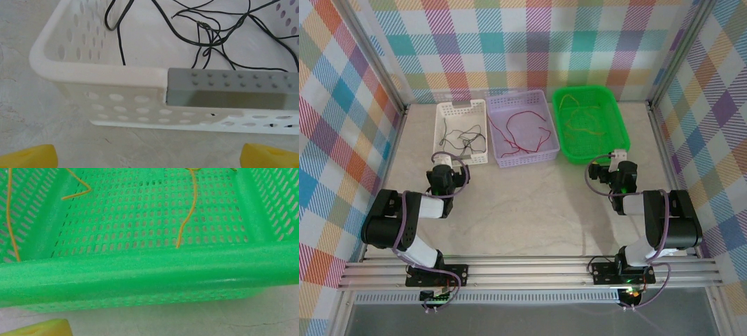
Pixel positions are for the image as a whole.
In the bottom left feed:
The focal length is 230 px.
Query: alignment move for the green basket at column 173, row 266? Use centimetres. Answer in a sentence.
Result: I'd say 0.4 centimeters to the left and 3.5 centimeters up.
